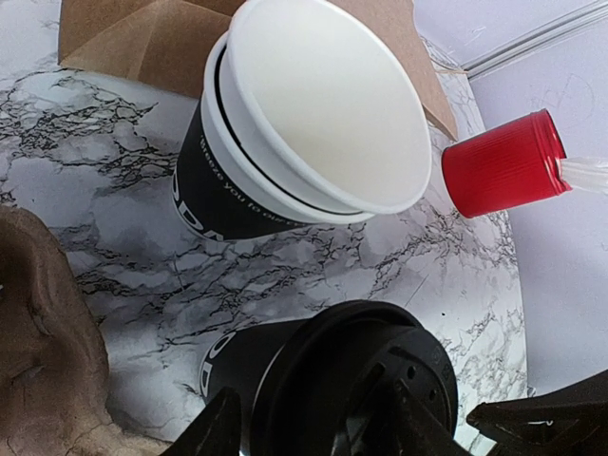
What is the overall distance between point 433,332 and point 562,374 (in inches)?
17.46

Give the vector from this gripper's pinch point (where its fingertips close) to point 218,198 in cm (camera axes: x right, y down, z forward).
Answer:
(-3.7, -6.7, 2.7)

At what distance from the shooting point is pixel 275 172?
0.290 ft

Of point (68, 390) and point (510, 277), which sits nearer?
point (68, 390)

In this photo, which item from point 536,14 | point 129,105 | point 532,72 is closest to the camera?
point 129,105

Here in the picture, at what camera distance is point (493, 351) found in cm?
39.4

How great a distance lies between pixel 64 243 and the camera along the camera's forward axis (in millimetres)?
137

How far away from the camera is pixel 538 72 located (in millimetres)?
509

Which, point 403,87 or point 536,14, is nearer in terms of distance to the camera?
point 403,87

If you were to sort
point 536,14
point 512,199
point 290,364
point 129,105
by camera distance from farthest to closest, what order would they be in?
point 536,14, point 512,199, point 129,105, point 290,364

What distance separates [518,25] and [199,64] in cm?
65.8

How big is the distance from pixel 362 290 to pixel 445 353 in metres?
0.15

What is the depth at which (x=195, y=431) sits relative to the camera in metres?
0.07

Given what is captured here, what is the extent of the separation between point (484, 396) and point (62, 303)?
0.47 meters

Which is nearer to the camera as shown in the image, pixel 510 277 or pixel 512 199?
pixel 512 199

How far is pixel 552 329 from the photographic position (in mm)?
483

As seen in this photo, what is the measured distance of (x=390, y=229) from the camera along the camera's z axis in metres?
0.30

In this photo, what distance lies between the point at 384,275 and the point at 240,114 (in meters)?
0.23

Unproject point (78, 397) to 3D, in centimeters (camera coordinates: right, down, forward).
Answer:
(-9.9, 7.0, 10.0)

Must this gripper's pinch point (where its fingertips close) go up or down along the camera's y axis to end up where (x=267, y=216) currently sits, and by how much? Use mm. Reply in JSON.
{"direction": "up", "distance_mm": 60}

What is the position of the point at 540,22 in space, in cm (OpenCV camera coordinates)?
(47.7, -43.9, 44.5)

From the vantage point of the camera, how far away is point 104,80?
16.3cm

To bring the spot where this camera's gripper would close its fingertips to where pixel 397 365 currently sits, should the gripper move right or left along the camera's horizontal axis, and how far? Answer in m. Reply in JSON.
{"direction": "right", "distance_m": 0.027}

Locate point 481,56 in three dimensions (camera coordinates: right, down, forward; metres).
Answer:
(0.386, -0.400, 0.577)

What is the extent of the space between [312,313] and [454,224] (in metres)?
0.25

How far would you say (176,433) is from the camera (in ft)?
0.49

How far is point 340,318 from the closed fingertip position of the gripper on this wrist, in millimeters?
28
